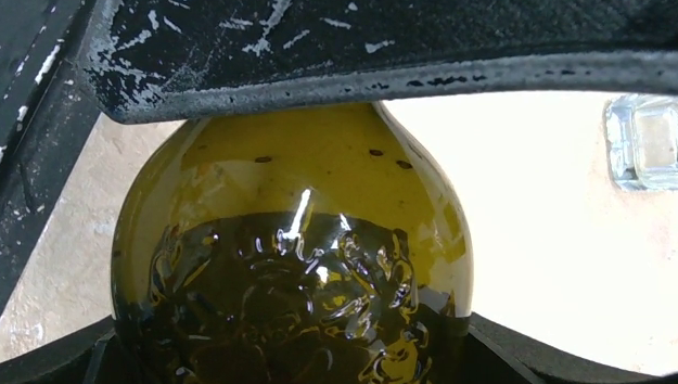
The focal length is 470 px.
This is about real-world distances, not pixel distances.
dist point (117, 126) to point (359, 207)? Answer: About 0.167 metres
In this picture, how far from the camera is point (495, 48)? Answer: About 0.056 metres
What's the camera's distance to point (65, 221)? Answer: About 0.197 metres
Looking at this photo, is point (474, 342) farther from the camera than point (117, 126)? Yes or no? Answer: No
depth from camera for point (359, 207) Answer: About 0.079 metres
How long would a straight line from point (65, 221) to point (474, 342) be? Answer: About 0.179 metres
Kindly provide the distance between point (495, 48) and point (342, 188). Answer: About 0.033 metres
